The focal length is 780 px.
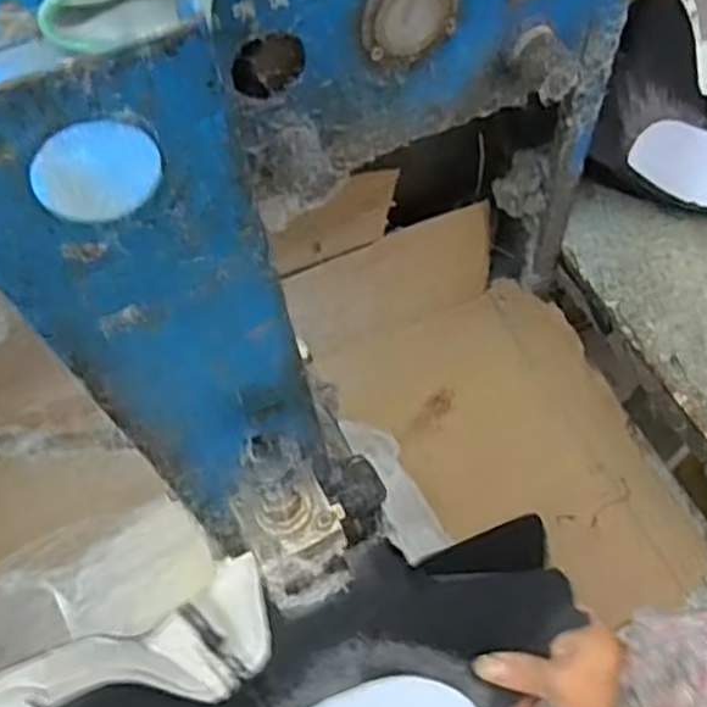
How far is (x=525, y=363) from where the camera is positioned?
2.472 ft

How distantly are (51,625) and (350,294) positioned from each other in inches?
14.82

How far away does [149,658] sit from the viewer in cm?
45.0

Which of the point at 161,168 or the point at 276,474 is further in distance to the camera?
the point at 276,474

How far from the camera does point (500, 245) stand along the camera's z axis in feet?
2.509

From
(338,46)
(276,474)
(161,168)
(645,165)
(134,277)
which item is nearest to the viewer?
(161,168)

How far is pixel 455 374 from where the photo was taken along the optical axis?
0.758 meters

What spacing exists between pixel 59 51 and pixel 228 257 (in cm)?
19.7

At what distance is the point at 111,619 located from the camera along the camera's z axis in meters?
0.670

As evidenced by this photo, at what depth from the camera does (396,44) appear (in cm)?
43.0

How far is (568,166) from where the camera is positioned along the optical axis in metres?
0.611

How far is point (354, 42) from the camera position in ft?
1.378

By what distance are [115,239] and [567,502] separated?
59.5cm

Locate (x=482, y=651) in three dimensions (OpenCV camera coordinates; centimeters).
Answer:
(7.5, 17.3, 43.7)

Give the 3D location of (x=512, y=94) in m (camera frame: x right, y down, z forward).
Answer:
(0.105, -0.168, 0.505)

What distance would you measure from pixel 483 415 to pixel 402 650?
12.71 inches

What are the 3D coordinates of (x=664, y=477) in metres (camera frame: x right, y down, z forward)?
(0.290, 0.115, 0.688)

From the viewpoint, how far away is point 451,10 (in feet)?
1.411

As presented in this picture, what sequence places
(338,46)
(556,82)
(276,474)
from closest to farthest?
(276,474)
(338,46)
(556,82)

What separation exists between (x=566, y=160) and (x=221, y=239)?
0.471 meters

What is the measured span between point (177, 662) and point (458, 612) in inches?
6.43

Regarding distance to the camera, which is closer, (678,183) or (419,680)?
(419,680)

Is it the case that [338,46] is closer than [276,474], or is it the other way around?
[276,474]
